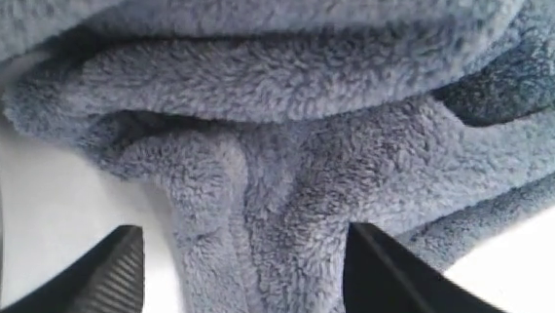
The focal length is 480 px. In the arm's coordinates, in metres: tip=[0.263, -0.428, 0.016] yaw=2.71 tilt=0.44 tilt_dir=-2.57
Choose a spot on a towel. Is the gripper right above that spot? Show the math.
Towel: pixel (263, 229)
Spot straight below the gripper: (223, 252)
Error right in the image ~ 0.012 m
Error up in the image ~ 0.007 m
Image right, in the arm's axes = (cos(yaw), sin(yaw)) = (cos(2.71), sin(2.71)) = (-0.908, 0.418)
Image up, in the arm's axes = (-sin(yaw), cos(yaw)) = (-0.418, -0.908)
Move = error right * image right + error up * image up = 0.012 * (-0.908, 0.418) + 0.007 * (-0.418, -0.908) = (-0.014, -0.001) m
New position = tip + move = (0.263, -0.428) + (-0.014, -0.001) = (0.249, -0.429) m
Length of the move = sqrt((-0.014)**2 + (-0.001)**2) = 0.014 m
Lined up (within 0.02 m)? 0.014 < 0.02, so yes
